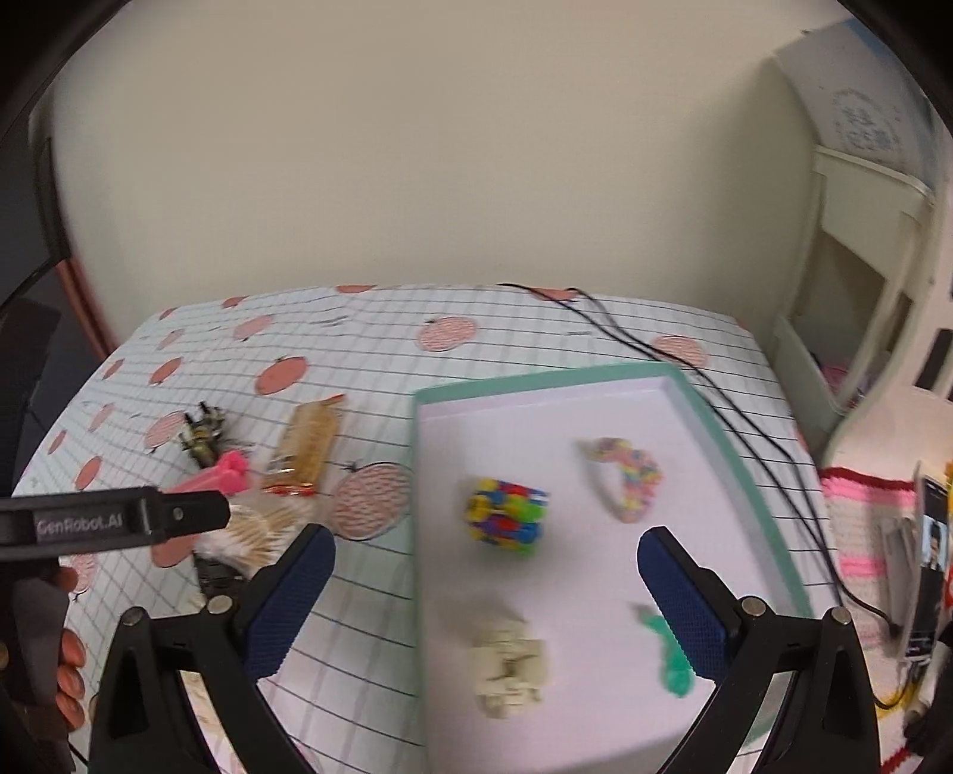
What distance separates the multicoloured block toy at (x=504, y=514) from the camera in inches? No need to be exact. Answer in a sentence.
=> The camera is separated from the multicoloured block toy at (x=504, y=514) by 8in.
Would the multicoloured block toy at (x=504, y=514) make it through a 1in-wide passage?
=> No.
